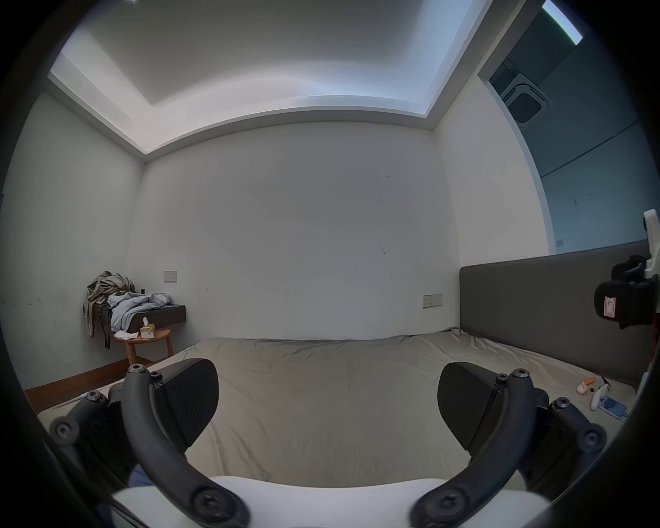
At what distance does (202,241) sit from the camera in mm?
1390

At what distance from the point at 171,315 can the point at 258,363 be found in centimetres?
86.2

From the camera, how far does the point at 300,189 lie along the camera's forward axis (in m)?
1.428

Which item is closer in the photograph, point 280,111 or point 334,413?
point 334,413

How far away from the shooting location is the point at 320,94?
1.406m

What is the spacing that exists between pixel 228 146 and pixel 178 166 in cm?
59.9

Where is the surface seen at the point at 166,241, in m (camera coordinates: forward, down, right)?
(1.386, -0.216, -1.512)

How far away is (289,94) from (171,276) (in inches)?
79.92

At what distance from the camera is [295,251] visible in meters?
1.392

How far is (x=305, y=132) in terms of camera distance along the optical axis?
1472 mm

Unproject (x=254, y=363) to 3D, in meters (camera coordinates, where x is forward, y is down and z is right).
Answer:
(0.928, 0.536, -0.413)

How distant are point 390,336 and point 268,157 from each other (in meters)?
1.736

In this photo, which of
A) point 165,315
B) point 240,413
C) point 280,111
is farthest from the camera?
point 280,111

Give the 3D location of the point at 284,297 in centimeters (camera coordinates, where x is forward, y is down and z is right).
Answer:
(136.7, 23.4, -32.6)

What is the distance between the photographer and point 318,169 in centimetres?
144.3

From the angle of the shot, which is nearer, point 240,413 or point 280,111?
point 240,413

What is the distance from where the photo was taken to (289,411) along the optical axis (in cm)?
54.3

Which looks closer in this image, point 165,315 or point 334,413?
point 334,413

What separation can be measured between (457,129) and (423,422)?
192.8 centimetres

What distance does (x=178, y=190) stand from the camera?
1.421 meters

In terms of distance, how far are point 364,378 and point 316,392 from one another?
230 mm

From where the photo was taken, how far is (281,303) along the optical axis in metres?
1.364

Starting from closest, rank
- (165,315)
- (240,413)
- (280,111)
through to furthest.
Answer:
(240,413) → (165,315) → (280,111)
